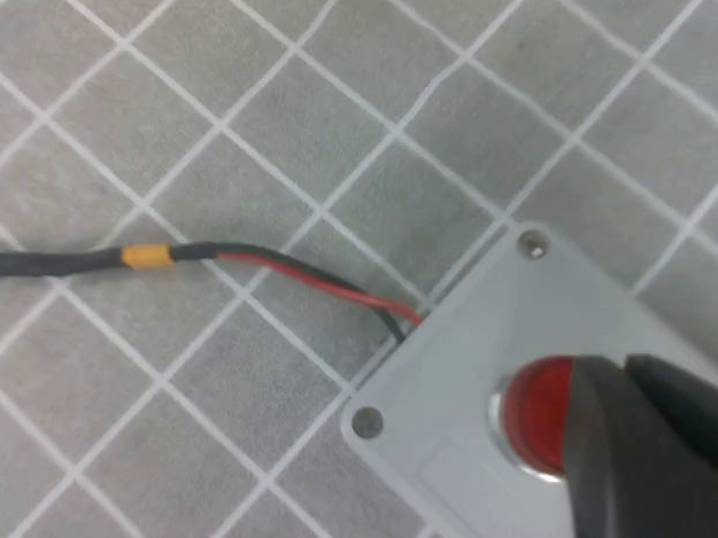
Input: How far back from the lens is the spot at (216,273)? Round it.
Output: 9 inches
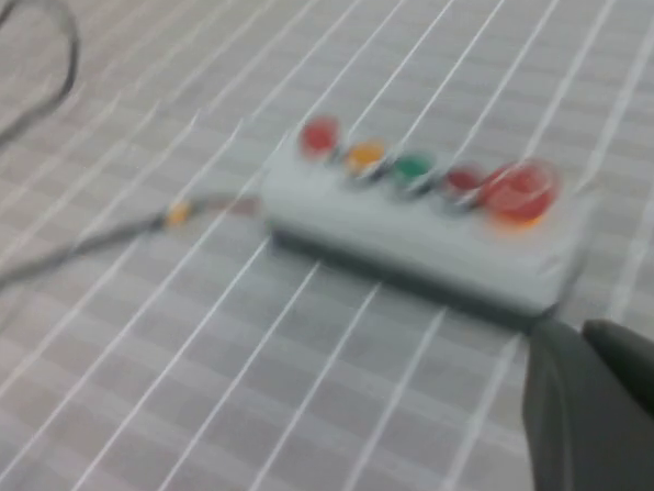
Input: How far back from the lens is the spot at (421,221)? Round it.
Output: 15 inches
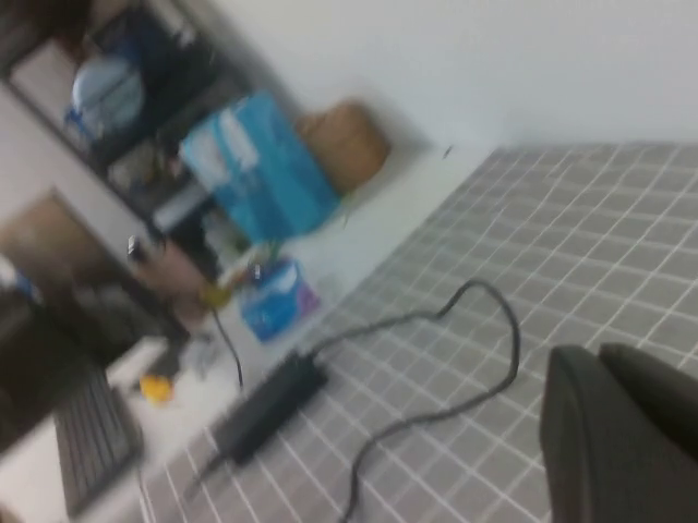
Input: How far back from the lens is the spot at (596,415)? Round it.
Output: 3 inches
